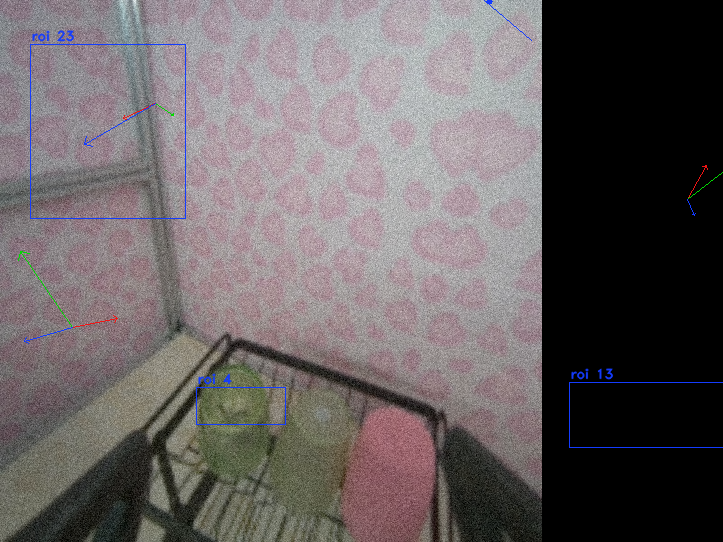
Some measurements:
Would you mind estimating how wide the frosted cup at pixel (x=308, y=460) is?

0.07 m

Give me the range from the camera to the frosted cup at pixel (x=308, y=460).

0.26 m

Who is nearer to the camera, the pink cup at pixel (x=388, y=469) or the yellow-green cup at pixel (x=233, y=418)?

the pink cup

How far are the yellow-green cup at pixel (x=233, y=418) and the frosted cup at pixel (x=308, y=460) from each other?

0.08 m

